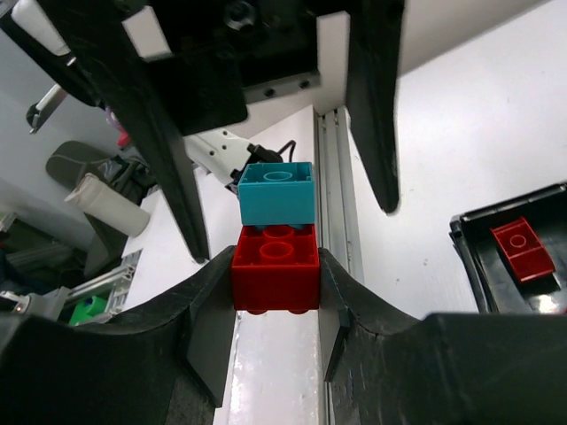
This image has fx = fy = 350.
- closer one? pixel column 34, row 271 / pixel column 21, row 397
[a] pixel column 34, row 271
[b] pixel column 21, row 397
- b
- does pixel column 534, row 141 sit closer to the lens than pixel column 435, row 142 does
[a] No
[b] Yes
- b
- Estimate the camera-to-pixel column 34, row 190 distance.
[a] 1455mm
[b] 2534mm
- b
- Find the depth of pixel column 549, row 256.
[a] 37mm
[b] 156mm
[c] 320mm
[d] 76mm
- c
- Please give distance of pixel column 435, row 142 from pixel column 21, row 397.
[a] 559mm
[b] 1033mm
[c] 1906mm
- a
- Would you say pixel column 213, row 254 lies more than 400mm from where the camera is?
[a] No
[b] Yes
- b
